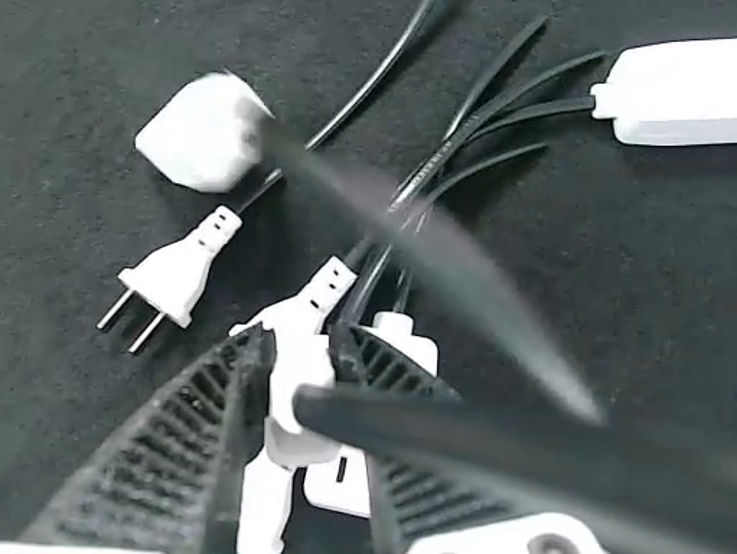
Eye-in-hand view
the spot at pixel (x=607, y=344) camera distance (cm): 19.9
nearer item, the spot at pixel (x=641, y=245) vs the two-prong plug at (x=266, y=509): two-prong plug at (x=266, y=509)
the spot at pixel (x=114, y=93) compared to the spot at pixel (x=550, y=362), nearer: spot at pixel (x=550, y=362)
